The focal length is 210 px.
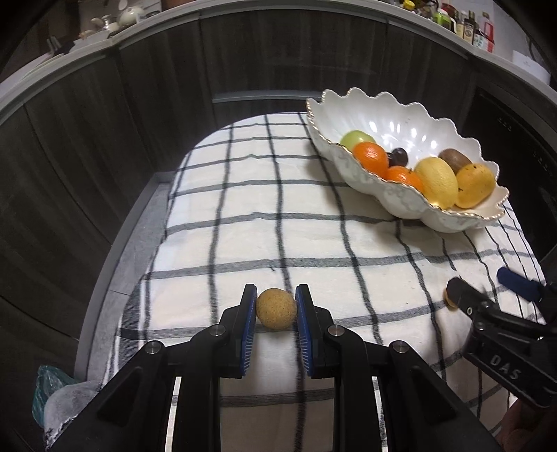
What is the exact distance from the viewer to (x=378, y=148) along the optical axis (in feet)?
0.58

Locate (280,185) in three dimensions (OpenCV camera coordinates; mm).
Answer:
(5, -56, 232)

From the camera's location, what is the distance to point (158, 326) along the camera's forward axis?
14.0 centimetres

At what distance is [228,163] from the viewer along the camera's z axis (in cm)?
26.2

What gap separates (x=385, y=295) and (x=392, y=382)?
0.383 ft

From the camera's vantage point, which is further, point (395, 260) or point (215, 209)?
point (215, 209)

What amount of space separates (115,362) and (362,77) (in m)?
0.87

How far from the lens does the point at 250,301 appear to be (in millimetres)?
100

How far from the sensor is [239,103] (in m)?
0.65

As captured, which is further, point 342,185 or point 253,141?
point 253,141

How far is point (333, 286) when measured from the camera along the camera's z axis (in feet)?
0.53

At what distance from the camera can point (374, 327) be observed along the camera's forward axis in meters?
0.14

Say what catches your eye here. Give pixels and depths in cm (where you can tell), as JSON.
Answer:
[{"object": "checked cloth", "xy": [278, 216], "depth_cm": 20.5}, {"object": "white scalloped bowl", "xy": [449, 218], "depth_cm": 13.4}, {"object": "small tan round fruit", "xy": [276, 309], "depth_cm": 10.5}, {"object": "plastic bag", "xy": [49, 390]}]

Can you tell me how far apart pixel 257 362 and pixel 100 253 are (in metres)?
0.80

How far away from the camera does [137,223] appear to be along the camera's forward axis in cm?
84.1

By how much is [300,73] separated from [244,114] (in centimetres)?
25.5

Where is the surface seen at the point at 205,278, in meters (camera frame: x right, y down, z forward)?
(-0.057, 0.034, 0.167)

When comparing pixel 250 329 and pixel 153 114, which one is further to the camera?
pixel 153 114
